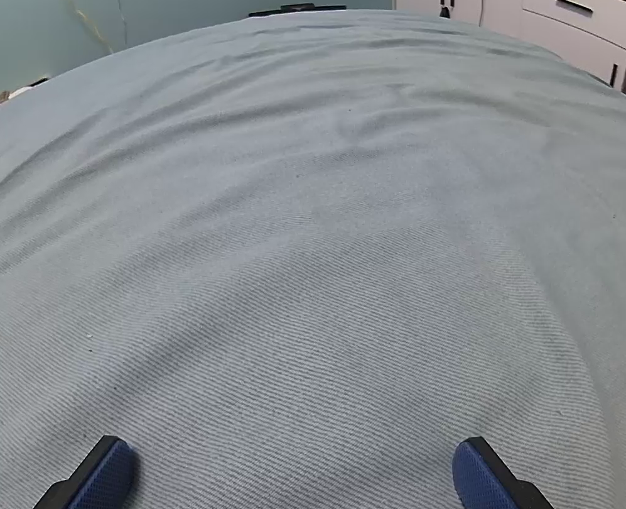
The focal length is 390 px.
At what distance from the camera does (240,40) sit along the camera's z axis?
1.673 ft

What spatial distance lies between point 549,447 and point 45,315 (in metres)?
0.189

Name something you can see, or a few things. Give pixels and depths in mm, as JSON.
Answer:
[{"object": "pale blue bed sheet", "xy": [299, 245], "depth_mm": 154}]

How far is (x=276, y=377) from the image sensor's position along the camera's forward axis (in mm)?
110

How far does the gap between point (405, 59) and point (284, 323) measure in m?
0.376

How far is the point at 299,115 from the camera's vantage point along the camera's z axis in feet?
0.855

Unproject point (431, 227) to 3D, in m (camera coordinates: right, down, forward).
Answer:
(0.051, -0.013, 0.163)

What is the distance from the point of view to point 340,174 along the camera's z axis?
196 millimetres

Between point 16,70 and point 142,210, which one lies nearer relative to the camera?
point 142,210

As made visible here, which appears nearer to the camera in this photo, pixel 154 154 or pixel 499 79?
pixel 154 154

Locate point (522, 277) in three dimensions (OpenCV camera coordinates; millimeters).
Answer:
(85, 6, 141)

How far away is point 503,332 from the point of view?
0.397ft

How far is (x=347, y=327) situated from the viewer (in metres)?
0.124

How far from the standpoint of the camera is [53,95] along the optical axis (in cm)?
47.0

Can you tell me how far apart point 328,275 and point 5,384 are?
13.2cm

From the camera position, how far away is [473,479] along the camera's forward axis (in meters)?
0.078

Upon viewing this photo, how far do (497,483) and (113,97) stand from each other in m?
0.445
